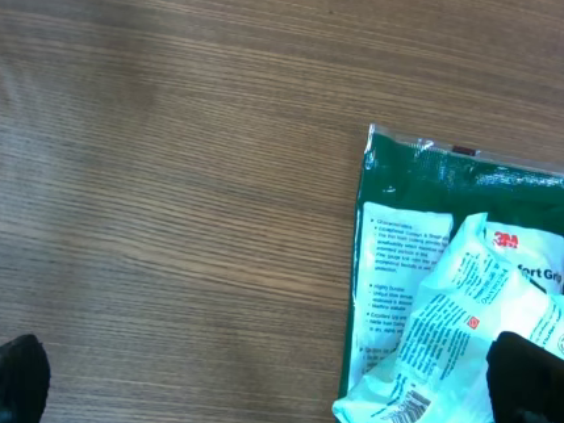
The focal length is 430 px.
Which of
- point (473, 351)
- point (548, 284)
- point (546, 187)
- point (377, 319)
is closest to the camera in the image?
point (473, 351)

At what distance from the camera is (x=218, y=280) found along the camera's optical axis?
0.230 m

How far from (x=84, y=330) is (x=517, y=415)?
19.9 centimetres

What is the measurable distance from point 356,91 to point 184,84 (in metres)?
0.103

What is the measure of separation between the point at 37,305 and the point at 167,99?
12.9cm

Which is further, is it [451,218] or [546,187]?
[546,187]

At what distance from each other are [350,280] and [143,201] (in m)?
0.122

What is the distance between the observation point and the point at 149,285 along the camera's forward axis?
224mm

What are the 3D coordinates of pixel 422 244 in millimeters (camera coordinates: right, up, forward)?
(77, -18, 237)

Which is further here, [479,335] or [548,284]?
[548,284]

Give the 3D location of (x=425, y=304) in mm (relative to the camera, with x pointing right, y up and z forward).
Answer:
(70, -45, 211)

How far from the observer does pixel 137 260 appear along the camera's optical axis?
225 mm

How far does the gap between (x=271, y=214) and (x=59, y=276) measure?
4.56 inches

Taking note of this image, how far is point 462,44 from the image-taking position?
0.909 feet

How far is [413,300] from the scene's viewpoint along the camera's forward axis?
230 mm

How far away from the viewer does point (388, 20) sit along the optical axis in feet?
0.888

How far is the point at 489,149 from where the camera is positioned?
0.882 ft

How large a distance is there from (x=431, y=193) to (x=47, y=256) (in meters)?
0.213

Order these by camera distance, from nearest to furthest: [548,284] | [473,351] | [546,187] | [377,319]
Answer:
[473,351], [377,319], [548,284], [546,187]

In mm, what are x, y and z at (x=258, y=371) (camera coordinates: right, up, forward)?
(-13, -85, 227)

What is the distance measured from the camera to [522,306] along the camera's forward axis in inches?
8.10

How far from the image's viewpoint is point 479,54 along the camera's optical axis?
278mm
